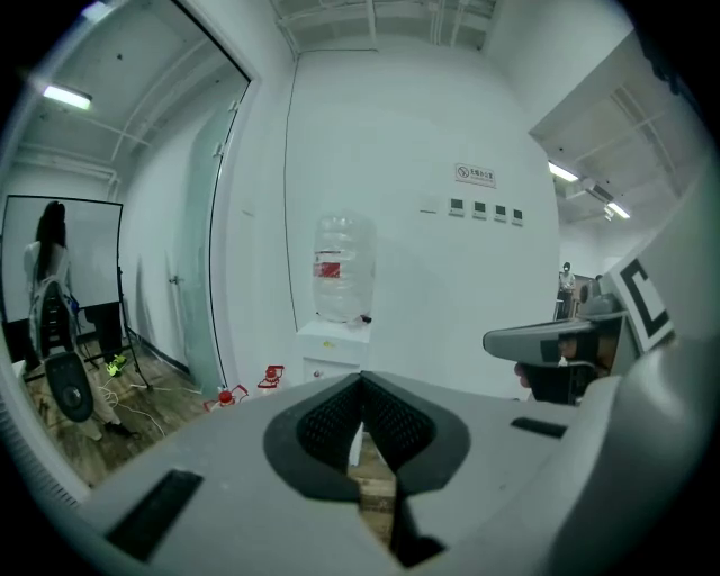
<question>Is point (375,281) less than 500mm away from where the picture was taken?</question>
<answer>No.</answer>
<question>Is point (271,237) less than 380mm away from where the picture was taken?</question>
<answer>No.</answer>
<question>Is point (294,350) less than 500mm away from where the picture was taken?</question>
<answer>No.</answer>
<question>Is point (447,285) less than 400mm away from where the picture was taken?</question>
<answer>No.</answer>
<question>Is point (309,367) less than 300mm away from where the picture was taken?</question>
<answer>No.</answer>
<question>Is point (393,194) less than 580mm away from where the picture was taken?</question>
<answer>No.</answer>
